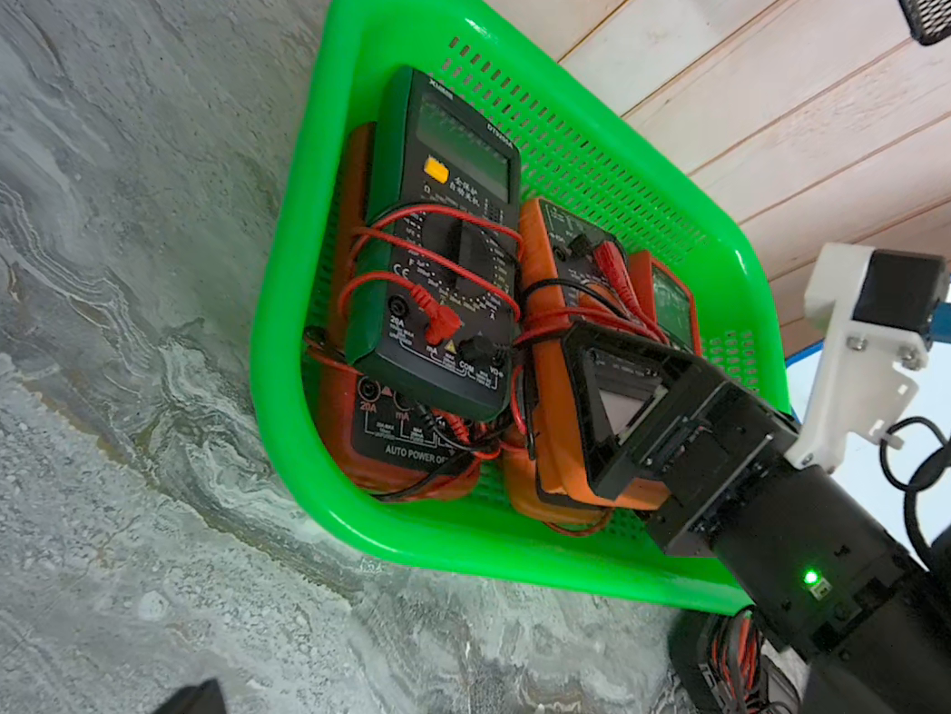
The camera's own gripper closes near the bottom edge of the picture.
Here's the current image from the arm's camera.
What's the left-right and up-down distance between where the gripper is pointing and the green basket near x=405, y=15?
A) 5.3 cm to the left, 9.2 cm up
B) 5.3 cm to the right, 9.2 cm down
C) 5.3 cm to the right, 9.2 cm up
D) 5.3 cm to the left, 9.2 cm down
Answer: A)
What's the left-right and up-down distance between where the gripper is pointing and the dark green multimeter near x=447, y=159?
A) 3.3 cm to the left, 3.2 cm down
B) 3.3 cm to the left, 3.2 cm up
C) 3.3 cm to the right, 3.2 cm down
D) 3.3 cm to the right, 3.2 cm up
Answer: B)
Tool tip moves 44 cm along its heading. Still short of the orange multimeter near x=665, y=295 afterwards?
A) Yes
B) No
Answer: B)
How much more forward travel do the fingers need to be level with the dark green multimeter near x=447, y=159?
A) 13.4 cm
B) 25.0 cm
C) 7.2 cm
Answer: B)
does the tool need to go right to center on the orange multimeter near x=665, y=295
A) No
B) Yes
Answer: B)
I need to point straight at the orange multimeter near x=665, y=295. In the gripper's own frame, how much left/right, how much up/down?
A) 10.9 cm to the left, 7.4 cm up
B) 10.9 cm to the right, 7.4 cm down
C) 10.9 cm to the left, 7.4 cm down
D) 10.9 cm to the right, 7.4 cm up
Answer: B)
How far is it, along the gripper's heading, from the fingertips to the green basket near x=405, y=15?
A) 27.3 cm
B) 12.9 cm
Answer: A)
